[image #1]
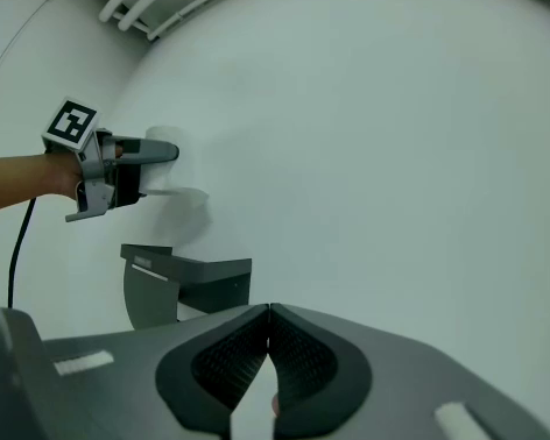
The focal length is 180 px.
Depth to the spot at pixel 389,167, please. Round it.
22 cm
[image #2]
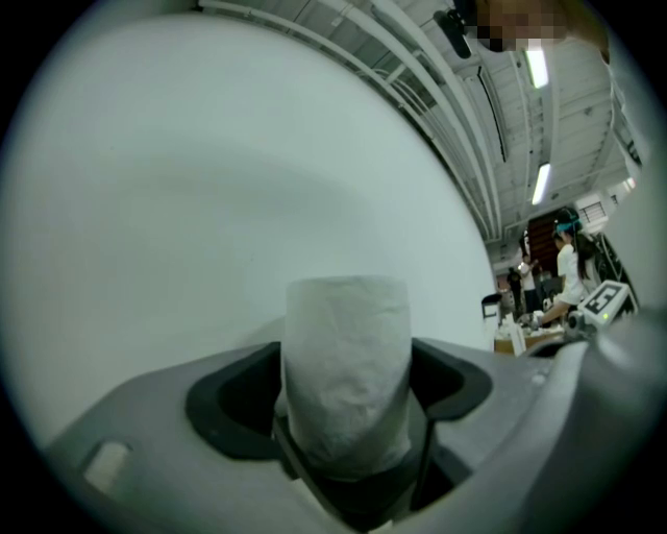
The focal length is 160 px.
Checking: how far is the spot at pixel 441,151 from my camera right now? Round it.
113 cm
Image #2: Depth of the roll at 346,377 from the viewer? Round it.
5 cm
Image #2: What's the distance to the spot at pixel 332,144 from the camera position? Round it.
24 cm
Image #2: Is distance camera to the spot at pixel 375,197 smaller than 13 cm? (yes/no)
no
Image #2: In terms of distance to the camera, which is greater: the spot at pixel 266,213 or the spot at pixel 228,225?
the spot at pixel 266,213
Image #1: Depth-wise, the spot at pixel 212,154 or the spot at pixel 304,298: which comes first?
the spot at pixel 304,298
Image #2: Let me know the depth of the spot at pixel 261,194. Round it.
14 cm
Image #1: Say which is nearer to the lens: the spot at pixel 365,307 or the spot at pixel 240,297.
the spot at pixel 365,307
